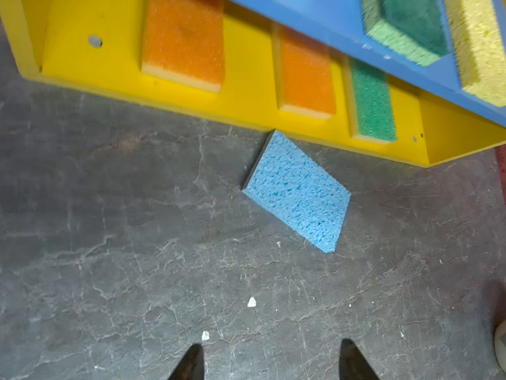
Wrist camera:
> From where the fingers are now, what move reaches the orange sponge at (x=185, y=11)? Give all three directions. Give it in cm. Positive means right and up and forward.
(-7.3, 10.6, 23.3)
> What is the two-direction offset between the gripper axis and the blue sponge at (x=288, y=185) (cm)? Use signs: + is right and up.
(2.0, -4.2)
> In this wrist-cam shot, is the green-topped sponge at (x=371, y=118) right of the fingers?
Yes
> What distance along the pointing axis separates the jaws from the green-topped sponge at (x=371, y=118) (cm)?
30.5
